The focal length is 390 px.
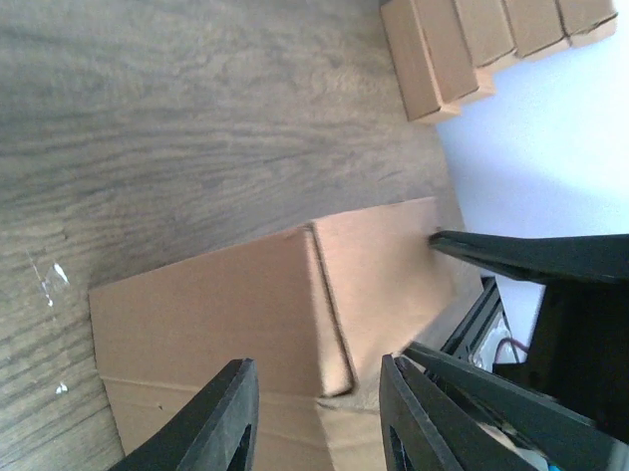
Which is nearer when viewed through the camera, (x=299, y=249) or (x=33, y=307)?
(x=299, y=249)

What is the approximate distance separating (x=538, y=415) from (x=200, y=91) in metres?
0.311

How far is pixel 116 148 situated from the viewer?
10.20 inches

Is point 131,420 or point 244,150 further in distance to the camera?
point 244,150

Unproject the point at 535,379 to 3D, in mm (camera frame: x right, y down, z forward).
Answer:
(105, 68, 182)

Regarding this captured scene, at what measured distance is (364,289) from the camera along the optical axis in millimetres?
124

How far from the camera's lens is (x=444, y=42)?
55.5cm

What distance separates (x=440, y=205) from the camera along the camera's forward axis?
0.626m

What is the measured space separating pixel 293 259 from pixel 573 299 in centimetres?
14.5

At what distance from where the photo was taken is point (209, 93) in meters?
0.326

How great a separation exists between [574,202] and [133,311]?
2.200ft

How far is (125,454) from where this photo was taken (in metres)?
0.223

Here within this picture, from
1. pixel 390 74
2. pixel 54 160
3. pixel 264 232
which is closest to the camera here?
pixel 54 160

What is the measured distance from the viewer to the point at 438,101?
0.566m

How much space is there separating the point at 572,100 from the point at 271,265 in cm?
64.7

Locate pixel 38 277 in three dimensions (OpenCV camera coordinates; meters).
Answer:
(-0.152, 0.023, 0.213)

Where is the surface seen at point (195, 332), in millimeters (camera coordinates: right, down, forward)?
(-45, 37, 149)

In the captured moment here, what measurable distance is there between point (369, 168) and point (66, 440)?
0.396m

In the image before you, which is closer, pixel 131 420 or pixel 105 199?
pixel 131 420

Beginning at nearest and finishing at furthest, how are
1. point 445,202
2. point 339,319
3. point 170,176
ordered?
point 339,319 → point 170,176 → point 445,202

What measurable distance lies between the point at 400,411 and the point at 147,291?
0.445 ft

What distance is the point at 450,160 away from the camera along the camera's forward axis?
71.9 cm

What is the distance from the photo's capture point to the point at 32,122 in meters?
0.226
